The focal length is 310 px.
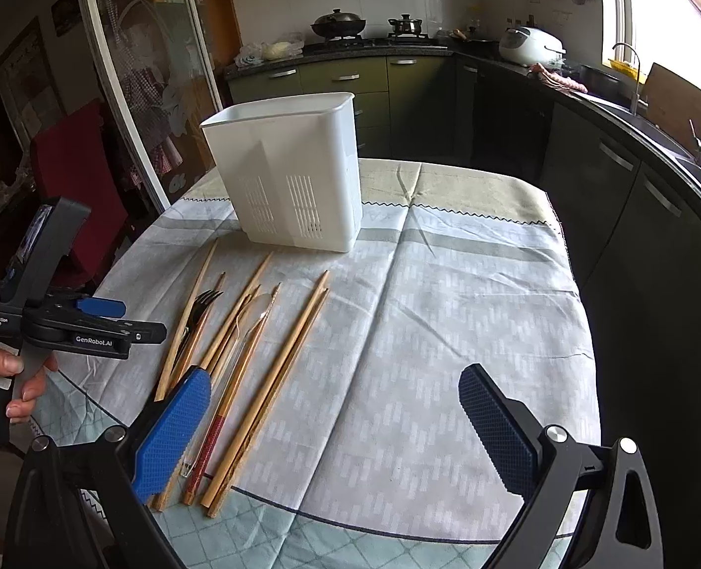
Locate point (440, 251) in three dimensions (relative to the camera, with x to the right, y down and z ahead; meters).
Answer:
(0.096, -0.035, 0.314)

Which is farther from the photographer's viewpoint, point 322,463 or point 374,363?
point 374,363

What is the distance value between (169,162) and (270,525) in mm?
1111

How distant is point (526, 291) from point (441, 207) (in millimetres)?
155

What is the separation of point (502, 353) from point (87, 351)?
31.7 cm

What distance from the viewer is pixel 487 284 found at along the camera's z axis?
28.0cm

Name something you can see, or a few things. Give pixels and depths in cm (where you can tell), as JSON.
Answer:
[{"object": "red chair", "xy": [81, 168], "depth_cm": 69.9}, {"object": "black plastic fork", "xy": [200, 306], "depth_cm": 28.4}, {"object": "clear plastic spoon", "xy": [254, 316]}, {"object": "white slotted utensil holder", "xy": [294, 168], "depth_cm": 25.4}, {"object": "round table", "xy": [457, 306], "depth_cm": 26.7}, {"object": "sink", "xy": [656, 123]}]

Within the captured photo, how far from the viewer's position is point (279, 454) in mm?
194

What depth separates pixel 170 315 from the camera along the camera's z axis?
0.954ft

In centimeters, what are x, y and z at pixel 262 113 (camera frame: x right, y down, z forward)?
(-8.9, -18.0, 27.4)

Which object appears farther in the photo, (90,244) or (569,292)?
(90,244)

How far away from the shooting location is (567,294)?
0.845 feet

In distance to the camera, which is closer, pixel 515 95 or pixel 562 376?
pixel 562 376

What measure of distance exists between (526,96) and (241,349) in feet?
3.914

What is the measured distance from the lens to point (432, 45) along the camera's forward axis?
1321mm

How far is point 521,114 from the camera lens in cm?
89.2

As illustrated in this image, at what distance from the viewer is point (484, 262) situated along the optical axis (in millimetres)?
300

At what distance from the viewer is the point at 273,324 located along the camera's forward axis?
273 mm
